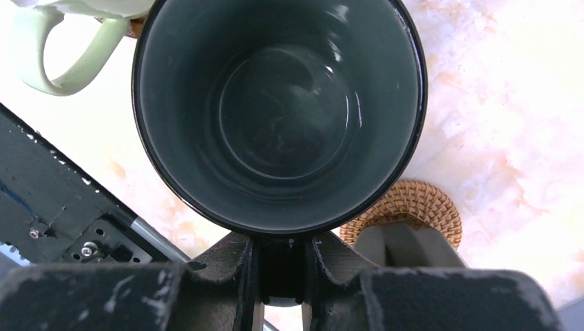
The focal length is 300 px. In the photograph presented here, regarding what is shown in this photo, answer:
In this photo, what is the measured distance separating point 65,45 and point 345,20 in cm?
21.4

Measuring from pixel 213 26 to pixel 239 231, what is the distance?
75mm

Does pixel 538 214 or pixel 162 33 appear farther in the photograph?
pixel 538 214

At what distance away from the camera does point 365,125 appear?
0.396 ft

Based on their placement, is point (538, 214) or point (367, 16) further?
point (538, 214)

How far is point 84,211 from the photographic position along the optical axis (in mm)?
261

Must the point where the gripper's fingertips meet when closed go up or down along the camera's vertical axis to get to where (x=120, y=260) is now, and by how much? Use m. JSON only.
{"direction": "down", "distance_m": 0.065}

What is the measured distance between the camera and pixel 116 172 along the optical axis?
248 mm

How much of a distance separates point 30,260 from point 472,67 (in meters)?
0.411

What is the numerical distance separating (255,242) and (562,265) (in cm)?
29.5

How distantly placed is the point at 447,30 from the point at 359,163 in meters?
0.140

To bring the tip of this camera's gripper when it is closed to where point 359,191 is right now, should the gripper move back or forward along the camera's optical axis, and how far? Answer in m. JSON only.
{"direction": "back", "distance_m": 0.047}

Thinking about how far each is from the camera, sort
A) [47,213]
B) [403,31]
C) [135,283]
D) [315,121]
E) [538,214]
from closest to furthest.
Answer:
[135,283]
[403,31]
[315,121]
[538,214]
[47,213]

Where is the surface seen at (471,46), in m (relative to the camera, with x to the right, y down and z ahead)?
(0.119, -0.080, 0.195)

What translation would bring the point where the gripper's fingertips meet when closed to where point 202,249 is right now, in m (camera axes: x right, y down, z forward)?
(-0.078, 0.054, 0.122)

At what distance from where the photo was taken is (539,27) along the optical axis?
0.618ft

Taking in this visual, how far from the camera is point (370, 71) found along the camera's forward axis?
113 millimetres

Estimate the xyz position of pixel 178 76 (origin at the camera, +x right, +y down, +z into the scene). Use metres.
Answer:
(-0.041, -0.033, 0.108)

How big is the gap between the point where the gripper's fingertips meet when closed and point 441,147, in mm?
141

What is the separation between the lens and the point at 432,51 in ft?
0.650

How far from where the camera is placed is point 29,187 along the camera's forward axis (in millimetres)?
254

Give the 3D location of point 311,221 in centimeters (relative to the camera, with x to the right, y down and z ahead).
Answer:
(0.6, 1.8, 10.0)

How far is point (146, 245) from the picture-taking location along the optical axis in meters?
0.270

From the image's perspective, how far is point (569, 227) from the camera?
0.239 metres

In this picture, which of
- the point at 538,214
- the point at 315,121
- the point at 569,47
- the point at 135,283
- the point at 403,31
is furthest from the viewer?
the point at 538,214

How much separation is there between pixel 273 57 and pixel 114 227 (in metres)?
0.221

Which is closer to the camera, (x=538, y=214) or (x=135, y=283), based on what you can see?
(x=135, y=283)
